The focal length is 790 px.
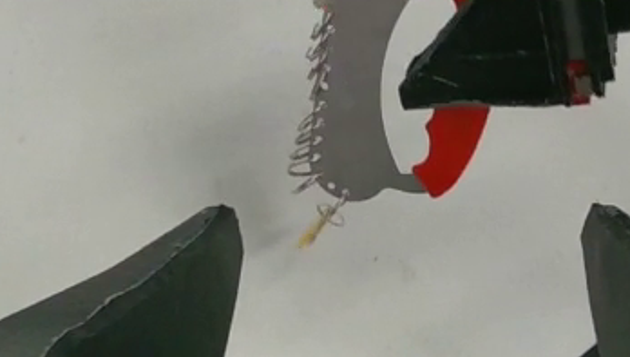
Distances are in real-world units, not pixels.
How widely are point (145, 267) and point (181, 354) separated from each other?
0.043ft

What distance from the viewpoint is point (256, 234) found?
1.710 ft

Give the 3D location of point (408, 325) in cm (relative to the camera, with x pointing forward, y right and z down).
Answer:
(52.2, 6.3, 9.6)

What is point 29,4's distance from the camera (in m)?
0.55

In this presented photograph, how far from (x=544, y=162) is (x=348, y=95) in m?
0.29

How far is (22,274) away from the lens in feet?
1.55

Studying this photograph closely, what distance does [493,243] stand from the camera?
1.865 feet

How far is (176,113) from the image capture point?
0.54m

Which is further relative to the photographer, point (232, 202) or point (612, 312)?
point (232, 202)

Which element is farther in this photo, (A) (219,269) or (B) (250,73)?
(B) (250,73)

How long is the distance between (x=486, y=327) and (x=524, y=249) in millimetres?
72

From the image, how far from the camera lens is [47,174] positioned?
0.50 meters

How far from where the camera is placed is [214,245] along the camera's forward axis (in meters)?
0.13

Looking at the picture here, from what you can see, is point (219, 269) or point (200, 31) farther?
point (200, 31)

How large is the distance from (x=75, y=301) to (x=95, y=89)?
1.486ft

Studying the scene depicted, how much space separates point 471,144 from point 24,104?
11.48 inches

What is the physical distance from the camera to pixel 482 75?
0.35 meters

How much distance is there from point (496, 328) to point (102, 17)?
0.35 metres

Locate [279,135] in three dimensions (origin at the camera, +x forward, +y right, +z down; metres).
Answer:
(0.558, -0.023, -0.031)

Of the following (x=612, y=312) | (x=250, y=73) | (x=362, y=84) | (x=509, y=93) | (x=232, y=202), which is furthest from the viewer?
(x=250, y=73)

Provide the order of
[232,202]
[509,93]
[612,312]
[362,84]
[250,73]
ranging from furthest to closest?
1. [250,73]
2. [232,202]
3. [362,84]
4. [509,93]
5. [612,312]

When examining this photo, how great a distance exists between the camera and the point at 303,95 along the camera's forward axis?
57.8 centimetres

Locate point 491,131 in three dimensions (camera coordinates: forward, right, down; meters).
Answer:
(0.613, 0.141, -0.037)
